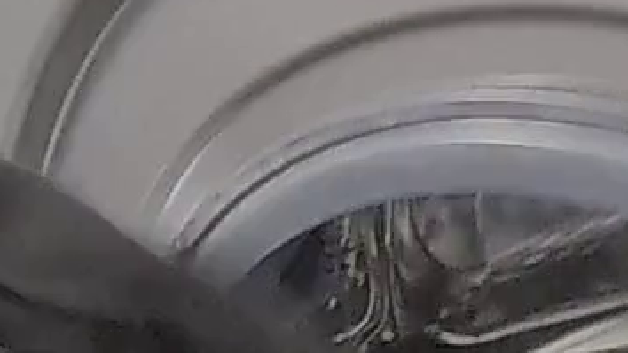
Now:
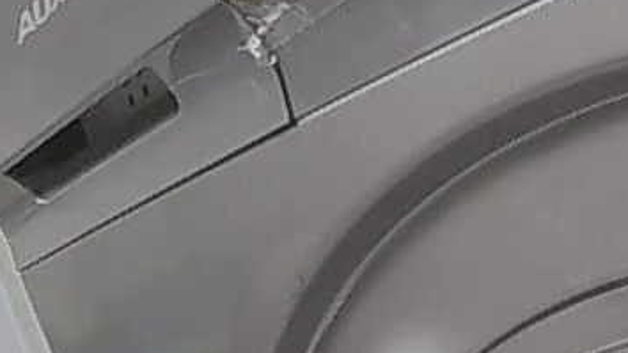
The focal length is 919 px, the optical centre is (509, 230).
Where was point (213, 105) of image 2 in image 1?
out of view
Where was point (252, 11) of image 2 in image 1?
out of view
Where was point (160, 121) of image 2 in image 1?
out of view
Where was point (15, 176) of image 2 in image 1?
out of view
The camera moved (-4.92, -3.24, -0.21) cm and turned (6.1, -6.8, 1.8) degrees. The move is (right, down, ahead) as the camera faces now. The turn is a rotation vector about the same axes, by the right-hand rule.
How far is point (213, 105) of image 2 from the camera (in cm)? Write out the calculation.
Match in image 1: out of view, so can't triangulate
Depth by eye ~ 27.6 cm
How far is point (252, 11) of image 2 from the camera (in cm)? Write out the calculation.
Match in image 1: out of view, so can't triangulate
Depth by eye ~ 25.0 cm
